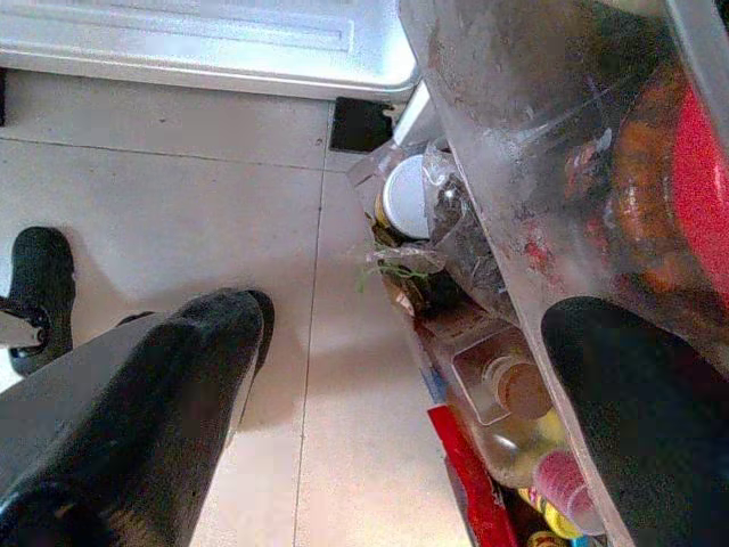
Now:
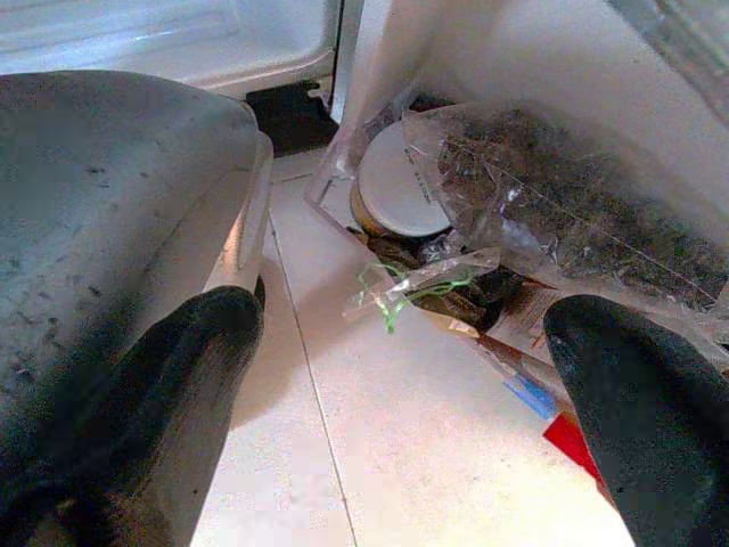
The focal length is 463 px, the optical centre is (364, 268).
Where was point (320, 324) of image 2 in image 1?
[330, 287]
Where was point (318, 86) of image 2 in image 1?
[393, 108]
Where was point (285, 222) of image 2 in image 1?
[330, 200]
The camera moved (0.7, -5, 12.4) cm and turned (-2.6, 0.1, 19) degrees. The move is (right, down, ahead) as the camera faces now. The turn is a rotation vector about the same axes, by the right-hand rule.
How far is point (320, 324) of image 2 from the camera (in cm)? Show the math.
In image 1: (330, 287)
Lens distortion: small
With the camera's turn undone = (330, 287) rotated by (2.6, -0.1, -19) degrees = (334, 277)
Disparity in y = 277 - 324 = -47 px
Pixels from centre = 277 - 268 = 9 px
Depth = (focal length · move down - pixels from centre · move ahead) / disparity = (463 · (-5) - 9 · 12.4) / (-47) = (-2315 - 111.6) / (-47) = -2426.6 / (-47) = 51.6 cm
